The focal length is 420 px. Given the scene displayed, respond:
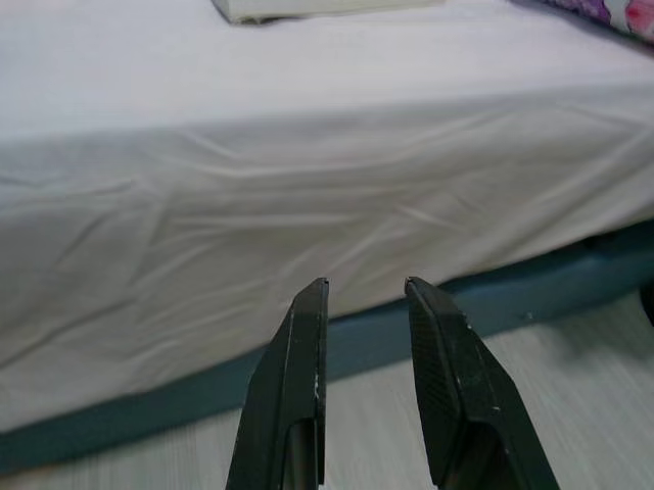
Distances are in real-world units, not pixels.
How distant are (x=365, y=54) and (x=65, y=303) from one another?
0.25 meters

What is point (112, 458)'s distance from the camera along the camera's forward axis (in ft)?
1.65

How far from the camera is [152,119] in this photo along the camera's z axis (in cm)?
21.6

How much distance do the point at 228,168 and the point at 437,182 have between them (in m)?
0.15

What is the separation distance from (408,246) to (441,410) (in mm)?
268

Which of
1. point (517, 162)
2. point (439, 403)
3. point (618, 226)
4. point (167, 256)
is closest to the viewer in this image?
point (439, 403)

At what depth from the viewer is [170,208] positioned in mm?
237

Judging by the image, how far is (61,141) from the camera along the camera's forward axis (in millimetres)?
205

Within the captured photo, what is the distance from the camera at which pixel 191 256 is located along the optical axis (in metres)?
0.27

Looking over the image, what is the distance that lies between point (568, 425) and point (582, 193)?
0.39 metres

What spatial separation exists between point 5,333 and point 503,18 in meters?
0.41

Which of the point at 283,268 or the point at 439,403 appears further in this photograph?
the point at 283,268

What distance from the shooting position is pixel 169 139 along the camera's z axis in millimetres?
221

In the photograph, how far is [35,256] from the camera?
0.23 m

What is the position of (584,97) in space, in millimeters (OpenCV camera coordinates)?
(184, -104, 299)

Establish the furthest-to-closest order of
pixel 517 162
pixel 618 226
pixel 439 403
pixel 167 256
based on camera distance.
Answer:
1. pixel 618 226
2. pixel 517 162
3. pixel 167 256
4. pixel 439 403

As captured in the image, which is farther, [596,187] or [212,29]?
[596,187]

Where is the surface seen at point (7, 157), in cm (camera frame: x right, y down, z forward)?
(-15.5, -4.0, 20.0)

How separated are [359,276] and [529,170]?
0.16 meters

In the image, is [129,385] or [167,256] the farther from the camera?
[129,385]

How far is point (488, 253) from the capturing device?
38.7cm

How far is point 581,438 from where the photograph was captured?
0.57 meters

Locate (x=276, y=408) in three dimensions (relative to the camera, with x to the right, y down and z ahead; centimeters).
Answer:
(-0.9, 2.8, 6.8)
